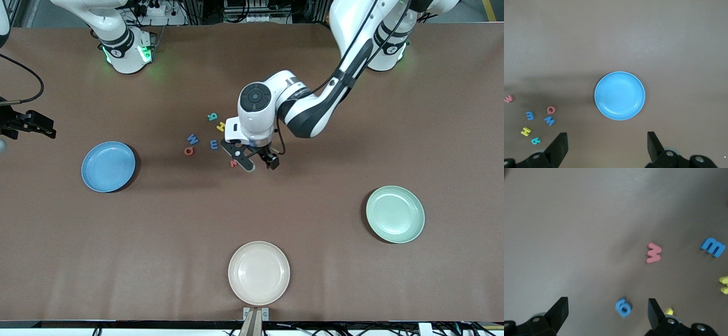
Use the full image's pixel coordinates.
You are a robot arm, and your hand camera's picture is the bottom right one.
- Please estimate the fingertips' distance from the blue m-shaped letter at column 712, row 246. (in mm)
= 210
